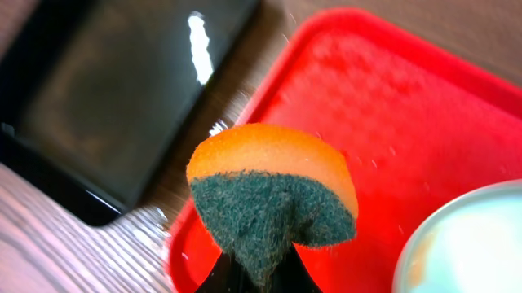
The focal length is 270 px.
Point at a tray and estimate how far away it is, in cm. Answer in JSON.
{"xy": [418, 115], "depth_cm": 23.2}
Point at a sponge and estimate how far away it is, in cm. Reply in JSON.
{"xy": [269, 175], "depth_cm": 7.1}
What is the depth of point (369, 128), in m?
0.236
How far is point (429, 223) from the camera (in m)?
0.219
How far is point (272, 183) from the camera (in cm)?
7.1
